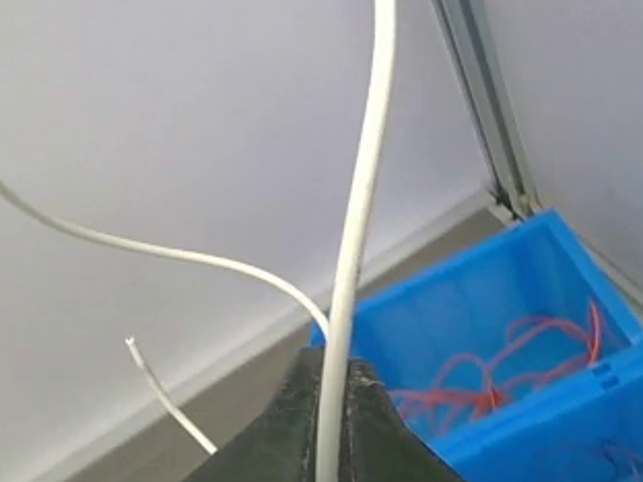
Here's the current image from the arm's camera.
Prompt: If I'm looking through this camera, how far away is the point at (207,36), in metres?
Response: I'd say 0.631 metres.

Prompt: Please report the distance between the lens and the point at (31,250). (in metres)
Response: Approximately 0.665 metres.

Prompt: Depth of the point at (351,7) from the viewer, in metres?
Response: Depth: 0.665 metres.

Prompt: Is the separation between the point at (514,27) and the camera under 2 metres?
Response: yes

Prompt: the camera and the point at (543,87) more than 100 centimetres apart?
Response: no

